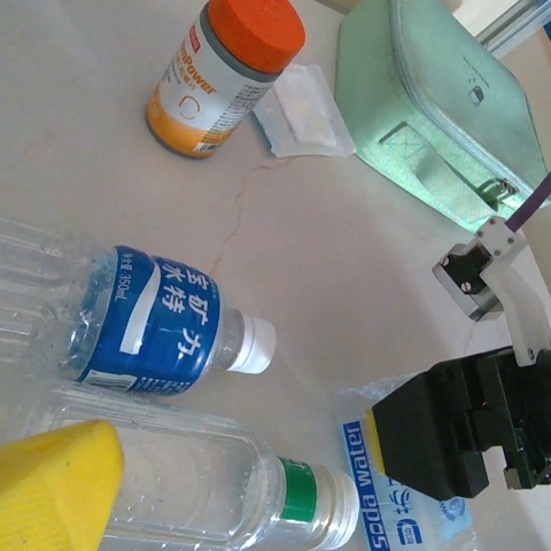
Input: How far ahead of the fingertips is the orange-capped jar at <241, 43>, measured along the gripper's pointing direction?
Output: 18.8 centimeters
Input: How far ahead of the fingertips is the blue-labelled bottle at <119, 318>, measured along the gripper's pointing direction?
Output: 8.3 centimeters
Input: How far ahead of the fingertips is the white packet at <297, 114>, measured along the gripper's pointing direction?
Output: 34.6 centimeters
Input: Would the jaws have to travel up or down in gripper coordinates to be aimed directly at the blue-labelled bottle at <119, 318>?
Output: down
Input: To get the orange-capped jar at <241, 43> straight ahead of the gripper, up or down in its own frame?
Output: up
